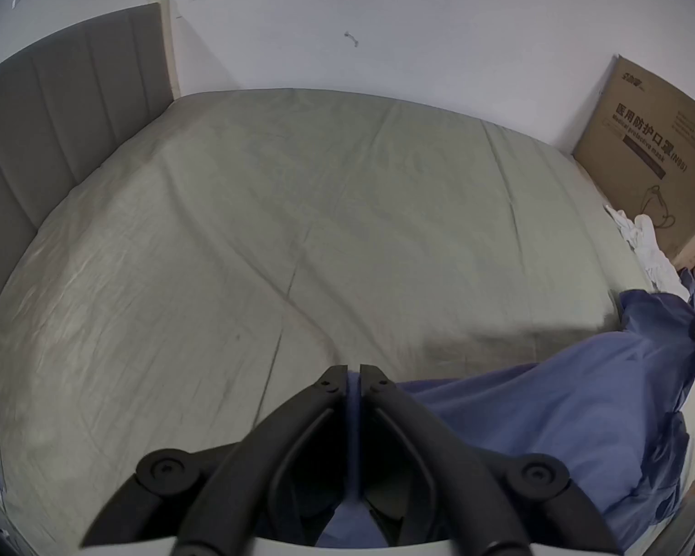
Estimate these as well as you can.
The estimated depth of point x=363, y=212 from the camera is 13 in.
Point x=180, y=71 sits 22 in from the camera.
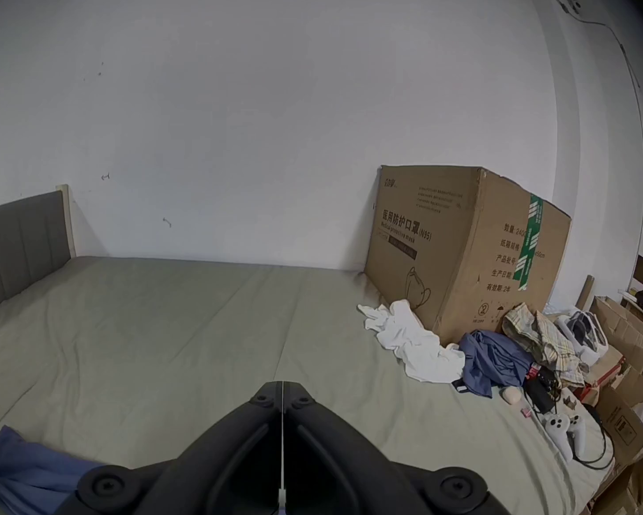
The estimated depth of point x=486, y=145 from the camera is 44 in.
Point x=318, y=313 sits 29 in from the camera.
